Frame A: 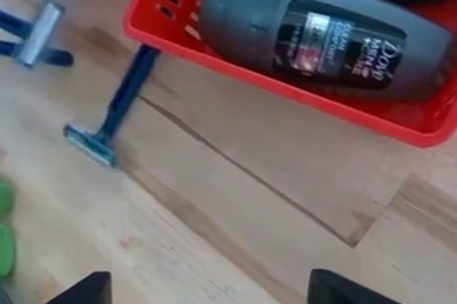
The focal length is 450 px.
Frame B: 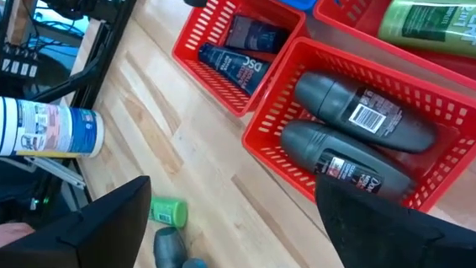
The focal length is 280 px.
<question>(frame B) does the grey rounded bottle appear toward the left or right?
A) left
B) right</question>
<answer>B</answer>
